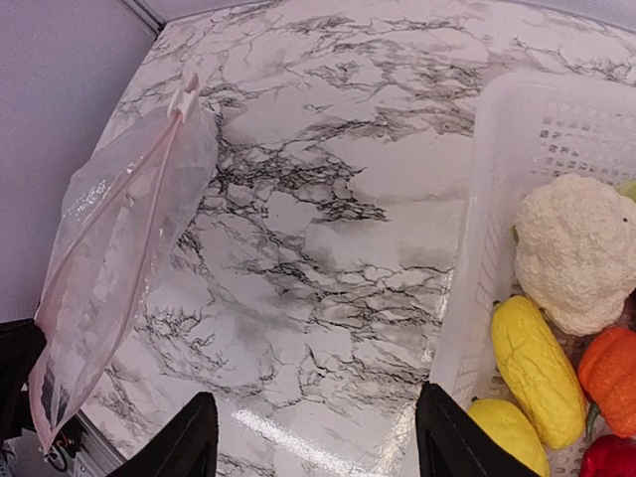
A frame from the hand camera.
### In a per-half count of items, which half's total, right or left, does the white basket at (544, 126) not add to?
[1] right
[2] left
[2]

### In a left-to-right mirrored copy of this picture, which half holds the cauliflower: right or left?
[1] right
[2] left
[2]

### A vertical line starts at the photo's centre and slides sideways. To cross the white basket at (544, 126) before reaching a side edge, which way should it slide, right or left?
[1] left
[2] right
[2]

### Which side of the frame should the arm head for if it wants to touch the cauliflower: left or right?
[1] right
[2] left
[1]

